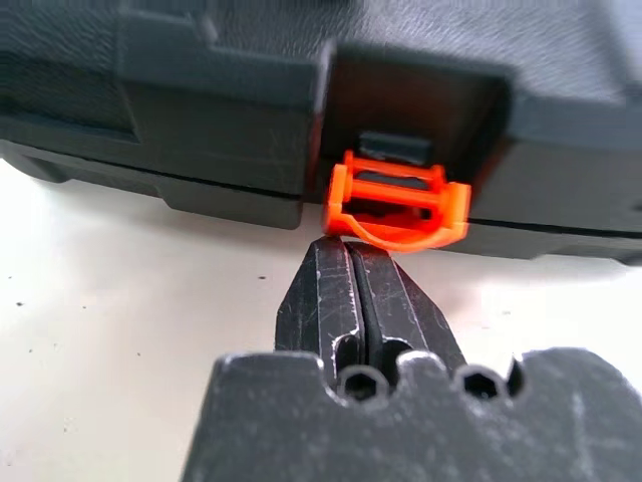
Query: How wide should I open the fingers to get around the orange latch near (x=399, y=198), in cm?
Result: about 1.9 cm
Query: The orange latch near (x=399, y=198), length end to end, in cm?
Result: about 2.9 cm
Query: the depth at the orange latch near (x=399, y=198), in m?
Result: about 0.082 m
